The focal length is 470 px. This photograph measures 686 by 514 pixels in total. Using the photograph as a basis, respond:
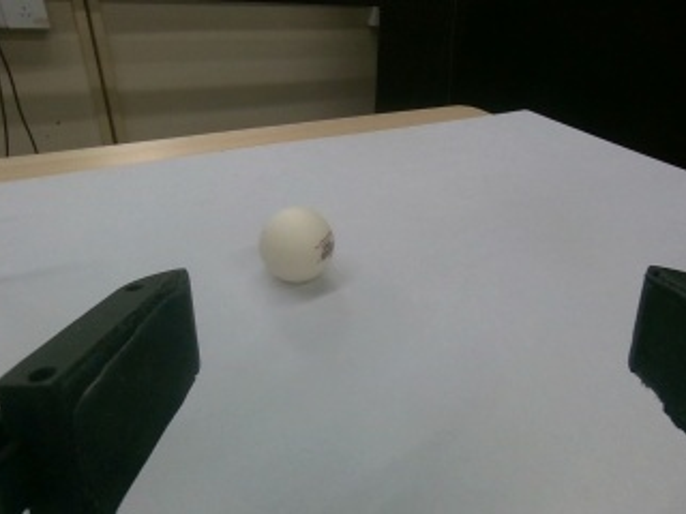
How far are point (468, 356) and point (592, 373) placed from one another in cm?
6.0

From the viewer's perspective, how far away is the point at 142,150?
43.3 cm

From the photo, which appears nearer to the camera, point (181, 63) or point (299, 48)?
point (181, 63)

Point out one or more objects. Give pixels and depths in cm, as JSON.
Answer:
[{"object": "ball", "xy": [296, 245], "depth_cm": 23.4}]

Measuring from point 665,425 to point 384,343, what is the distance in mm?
126

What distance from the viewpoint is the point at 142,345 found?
0.07 metres

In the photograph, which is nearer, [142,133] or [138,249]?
[138,249]

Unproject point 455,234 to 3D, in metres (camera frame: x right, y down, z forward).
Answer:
(0.076, -0.015, 0.312)

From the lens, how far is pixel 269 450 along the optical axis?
0.563 ft

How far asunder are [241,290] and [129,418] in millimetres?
183

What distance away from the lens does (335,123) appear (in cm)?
54.4

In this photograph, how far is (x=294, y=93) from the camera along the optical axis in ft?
5.38

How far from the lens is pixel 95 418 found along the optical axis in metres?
0.06

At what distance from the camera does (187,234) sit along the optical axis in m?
0.29

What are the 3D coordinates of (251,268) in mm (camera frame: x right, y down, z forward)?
(-51, 7, 264)

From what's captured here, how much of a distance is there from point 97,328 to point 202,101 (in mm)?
1565

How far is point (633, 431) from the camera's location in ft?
0.62
